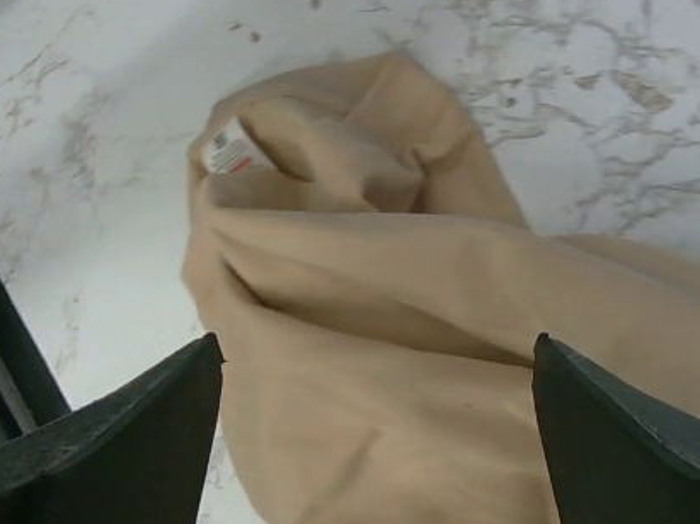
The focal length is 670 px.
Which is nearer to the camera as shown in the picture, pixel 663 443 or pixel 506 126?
pixel 663 443

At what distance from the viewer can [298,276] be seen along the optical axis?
240mm

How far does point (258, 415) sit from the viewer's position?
0.24m

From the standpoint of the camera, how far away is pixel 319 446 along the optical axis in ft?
0.78

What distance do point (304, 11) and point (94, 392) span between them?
0.21 m

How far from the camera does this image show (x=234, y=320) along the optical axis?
0.824 feet

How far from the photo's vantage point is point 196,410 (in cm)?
13.3

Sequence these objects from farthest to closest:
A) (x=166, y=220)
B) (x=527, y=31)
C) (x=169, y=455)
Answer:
(x=166, y=220), (x=527, y=31), (x=169, y=455)

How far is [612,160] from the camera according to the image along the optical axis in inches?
10.26

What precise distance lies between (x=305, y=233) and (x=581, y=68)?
135mm

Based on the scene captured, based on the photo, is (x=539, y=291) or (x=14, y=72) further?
(x=14, y=72)

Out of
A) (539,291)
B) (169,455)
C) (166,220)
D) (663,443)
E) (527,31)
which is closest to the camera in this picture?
(663,443)

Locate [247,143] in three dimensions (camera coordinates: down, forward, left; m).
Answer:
(-0.049, 0.278, 0.042)

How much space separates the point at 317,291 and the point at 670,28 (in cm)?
17.3

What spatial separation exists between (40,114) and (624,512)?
344 mm

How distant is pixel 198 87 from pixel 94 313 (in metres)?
0.12

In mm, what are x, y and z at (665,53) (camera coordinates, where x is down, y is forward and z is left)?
(-82, 256, -124)

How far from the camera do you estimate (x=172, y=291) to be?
321 mm

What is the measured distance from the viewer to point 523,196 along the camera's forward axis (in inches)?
10.67

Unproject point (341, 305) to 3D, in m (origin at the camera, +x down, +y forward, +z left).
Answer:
(0.015, 0.238, 0.003)

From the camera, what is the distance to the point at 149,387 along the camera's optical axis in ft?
0.38

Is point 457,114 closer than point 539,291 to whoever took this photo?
No

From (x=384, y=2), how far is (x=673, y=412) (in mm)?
241
